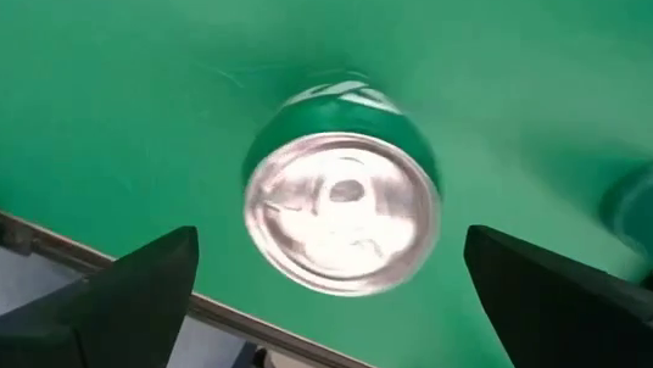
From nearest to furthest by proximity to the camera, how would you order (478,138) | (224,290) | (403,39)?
(403,39) < (478,138) < (224,290)

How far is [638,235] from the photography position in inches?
8.85

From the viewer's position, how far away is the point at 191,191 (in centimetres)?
25.0

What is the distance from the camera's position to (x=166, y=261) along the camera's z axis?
0.272 ft

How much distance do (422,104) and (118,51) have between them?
0.578ft

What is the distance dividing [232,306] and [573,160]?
0.794 feet

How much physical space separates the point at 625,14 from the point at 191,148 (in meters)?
0.248

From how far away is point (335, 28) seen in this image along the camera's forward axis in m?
0.213

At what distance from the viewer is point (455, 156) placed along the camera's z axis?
0.790 feet

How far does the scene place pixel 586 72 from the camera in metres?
0.221

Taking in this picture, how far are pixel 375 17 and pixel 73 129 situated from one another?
19.3 cm

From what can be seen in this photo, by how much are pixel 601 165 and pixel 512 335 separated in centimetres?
19.7

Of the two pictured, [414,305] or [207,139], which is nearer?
[207,139]

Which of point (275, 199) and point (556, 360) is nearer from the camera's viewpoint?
point (556, 360)

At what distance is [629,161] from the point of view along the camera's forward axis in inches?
9.43

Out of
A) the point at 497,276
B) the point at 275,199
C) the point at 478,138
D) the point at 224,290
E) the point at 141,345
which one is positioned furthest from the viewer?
the point at 224,290

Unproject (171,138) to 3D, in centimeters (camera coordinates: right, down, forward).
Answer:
(-9.5, -2.8, 23.7)

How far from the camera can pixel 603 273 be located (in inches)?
3.16

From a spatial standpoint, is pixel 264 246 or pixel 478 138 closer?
pixel 264 246

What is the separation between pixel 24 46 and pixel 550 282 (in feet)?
0.904

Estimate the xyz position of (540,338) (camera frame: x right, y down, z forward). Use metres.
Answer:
(0.043, 0.031, 0.083)

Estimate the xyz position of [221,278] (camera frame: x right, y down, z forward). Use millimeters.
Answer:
(-75, 66, 276)

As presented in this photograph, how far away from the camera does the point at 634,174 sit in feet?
0.791
